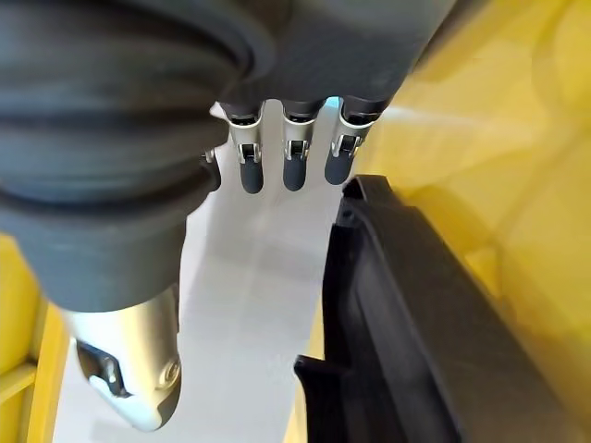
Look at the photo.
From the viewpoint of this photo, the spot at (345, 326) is 15.8 cm away.
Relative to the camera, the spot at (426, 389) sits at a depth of 8.3 cm.
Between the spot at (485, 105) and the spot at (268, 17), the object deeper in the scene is the spot at (485, 105).
